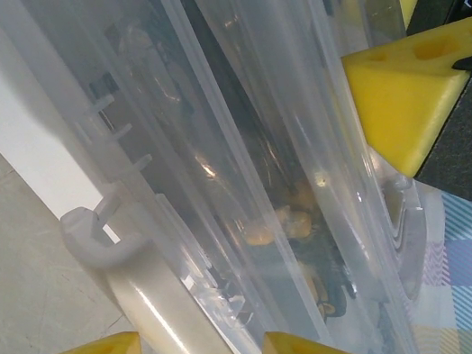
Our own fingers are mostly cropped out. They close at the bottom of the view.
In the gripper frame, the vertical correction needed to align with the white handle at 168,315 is 13 millimeters up.
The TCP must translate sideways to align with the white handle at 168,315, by 8 millimeters to the left.
